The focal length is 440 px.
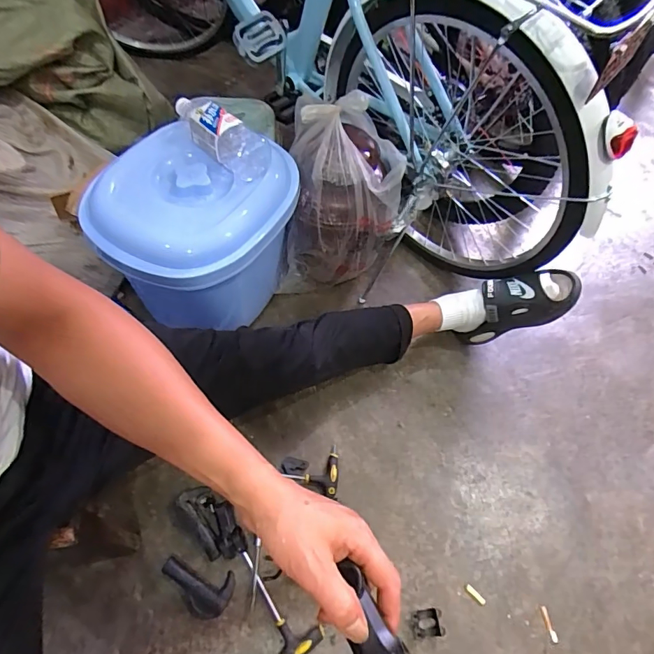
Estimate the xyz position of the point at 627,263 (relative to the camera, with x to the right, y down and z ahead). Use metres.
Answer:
(0.805, -0.172, 1.175)

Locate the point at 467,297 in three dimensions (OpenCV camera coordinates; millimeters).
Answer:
(290, -61, 902)

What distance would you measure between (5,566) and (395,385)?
27.70 inches

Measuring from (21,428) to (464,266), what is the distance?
0.903 meters

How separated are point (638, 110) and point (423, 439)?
1492mm

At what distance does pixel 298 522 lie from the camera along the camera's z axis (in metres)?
0.335

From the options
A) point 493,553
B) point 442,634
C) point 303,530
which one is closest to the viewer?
point 303,530

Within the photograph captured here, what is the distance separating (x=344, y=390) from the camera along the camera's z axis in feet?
3.043

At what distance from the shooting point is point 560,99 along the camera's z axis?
2.158 ft

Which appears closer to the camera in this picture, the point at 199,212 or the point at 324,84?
the point at 199,212

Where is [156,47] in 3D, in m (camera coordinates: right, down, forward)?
(-0.576, -0.941, 1.476)

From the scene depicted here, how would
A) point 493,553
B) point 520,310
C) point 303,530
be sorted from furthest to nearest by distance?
point 520,310
point 493,553
point 303,530

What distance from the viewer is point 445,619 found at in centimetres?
72.5

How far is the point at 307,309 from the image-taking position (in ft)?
3.390

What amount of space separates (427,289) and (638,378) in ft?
1.691

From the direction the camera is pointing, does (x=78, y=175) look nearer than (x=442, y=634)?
No

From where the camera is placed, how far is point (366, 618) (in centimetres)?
32.7

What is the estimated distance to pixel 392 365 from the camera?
0.955 metres

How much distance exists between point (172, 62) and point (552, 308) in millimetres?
1412

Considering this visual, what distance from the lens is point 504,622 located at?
73.2 centimetres

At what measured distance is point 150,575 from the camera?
729 mm

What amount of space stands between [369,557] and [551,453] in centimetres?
69.6

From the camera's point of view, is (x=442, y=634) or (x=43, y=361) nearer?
(x=43, y=361)
